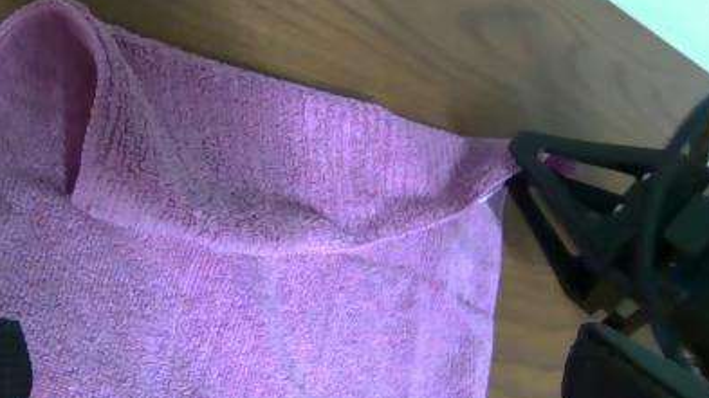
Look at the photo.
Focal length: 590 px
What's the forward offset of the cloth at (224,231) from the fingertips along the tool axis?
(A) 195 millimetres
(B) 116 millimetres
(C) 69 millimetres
B
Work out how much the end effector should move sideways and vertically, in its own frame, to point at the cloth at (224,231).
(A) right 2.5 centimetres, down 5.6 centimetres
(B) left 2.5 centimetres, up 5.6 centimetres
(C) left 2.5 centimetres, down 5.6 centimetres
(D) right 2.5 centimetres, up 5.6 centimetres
C
